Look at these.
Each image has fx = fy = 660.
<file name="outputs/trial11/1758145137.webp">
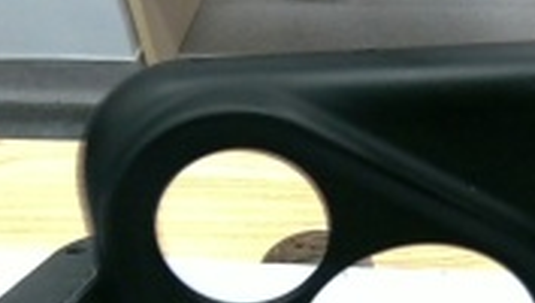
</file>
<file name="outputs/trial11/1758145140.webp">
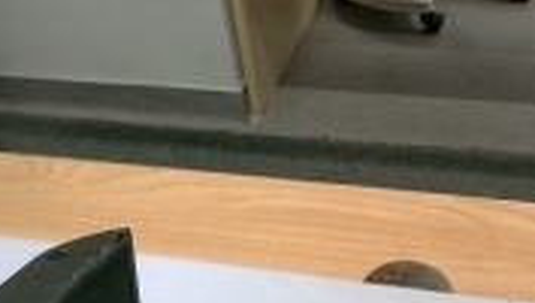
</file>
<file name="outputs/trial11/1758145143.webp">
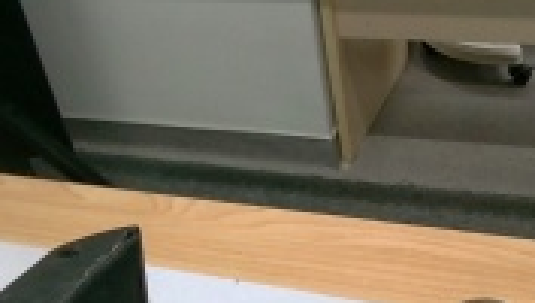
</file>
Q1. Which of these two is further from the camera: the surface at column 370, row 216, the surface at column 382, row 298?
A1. The surface at column 370, row 216.

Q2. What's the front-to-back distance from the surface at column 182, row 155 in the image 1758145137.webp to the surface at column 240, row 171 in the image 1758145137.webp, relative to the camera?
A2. 261mm.

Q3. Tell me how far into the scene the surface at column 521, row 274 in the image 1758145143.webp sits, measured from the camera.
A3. 384mm.

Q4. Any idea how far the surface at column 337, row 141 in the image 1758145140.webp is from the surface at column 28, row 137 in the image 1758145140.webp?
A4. 738mm.

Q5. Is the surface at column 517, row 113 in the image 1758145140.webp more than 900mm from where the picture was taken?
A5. Yes.

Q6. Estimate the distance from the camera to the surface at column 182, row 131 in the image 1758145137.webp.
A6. 74mm.

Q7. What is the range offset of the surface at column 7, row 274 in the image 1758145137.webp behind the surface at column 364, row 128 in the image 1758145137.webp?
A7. 200mm.

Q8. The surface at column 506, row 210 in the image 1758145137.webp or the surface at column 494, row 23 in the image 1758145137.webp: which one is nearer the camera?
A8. The surface at column 506, row 210 in the image 1758145137.webp.

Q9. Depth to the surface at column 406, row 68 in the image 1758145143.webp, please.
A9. 2056mm.

